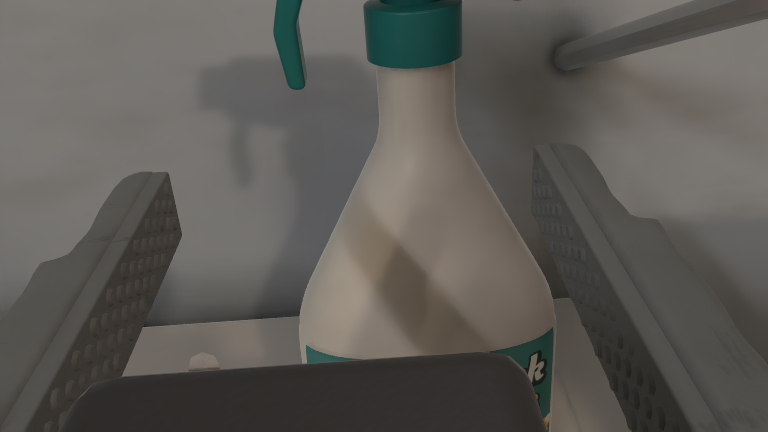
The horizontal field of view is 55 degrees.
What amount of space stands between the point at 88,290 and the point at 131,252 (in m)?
0.02

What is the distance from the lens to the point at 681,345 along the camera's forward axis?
0.324 feet

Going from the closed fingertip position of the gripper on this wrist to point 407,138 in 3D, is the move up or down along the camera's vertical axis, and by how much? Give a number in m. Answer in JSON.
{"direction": "up", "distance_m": 0.021}

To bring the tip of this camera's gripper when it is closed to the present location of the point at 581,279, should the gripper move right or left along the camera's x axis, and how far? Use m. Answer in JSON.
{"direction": "right", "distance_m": 0.042}

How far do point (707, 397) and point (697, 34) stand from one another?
0.662ft

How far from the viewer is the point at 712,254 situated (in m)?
0.51

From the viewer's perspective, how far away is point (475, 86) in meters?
0.45

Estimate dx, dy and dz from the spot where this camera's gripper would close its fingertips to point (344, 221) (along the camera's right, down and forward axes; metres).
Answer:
(-0.008, 0.008, 0.108)

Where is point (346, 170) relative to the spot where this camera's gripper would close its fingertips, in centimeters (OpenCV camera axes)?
(-1.7, -2.3, 30.3)

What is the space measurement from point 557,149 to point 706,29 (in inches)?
4.85

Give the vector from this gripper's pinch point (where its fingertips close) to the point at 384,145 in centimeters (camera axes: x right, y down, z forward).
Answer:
(0.7, -1.9, 9.2)

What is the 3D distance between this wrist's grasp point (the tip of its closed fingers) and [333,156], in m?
0.30

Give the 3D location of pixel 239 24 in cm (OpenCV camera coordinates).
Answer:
(-8.4, -11.1, 42.6)

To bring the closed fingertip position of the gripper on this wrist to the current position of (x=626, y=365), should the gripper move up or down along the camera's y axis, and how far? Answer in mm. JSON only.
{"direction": "down", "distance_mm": 27}

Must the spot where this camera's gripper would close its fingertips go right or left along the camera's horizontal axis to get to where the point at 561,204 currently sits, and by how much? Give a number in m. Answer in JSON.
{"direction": "right", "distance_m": 0.041}

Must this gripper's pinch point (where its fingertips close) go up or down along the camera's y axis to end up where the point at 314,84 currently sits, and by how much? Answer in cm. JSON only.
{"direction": "up", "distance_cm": 7.3}

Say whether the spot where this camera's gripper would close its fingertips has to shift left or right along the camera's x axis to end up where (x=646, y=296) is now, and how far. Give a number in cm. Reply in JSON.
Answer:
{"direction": "right", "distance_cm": 4.6}

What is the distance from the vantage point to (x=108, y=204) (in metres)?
0.15

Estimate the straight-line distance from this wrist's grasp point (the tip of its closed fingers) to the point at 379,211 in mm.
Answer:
95

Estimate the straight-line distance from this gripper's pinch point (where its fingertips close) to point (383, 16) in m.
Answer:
0.09
